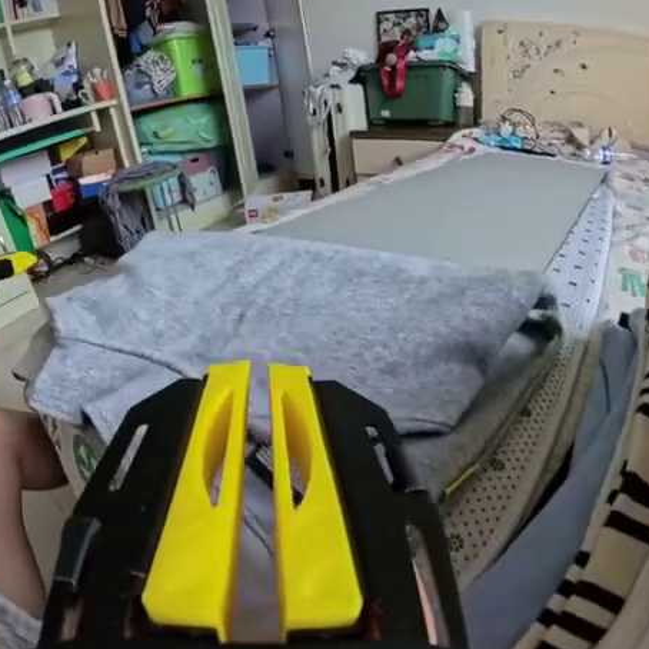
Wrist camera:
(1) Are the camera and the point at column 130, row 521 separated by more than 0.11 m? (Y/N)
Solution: N.
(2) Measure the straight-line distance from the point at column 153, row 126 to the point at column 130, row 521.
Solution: Looks like 2.5 m.
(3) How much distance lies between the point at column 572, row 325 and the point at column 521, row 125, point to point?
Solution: I get 1.6 m.
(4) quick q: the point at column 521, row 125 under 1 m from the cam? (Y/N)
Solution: N.
